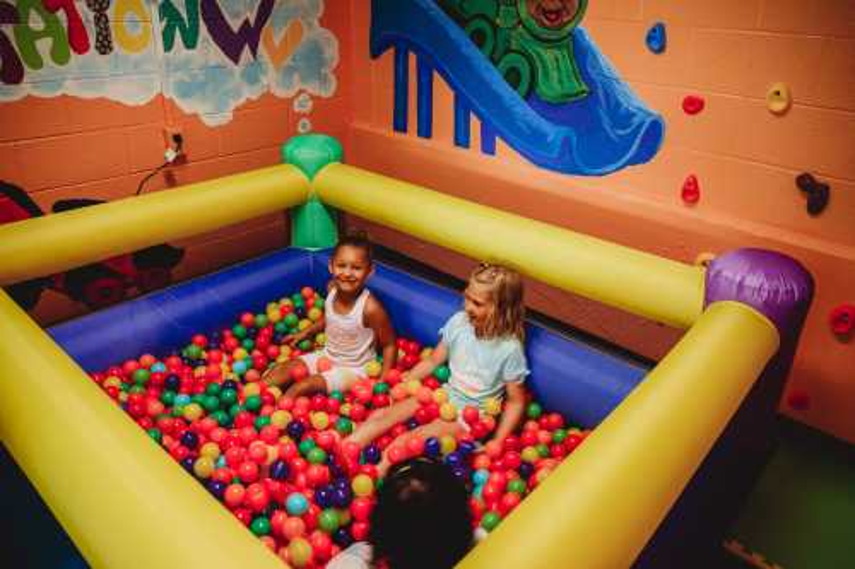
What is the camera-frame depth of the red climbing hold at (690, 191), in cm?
247.6
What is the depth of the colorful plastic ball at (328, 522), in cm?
186.5
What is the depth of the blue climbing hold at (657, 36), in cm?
238.5
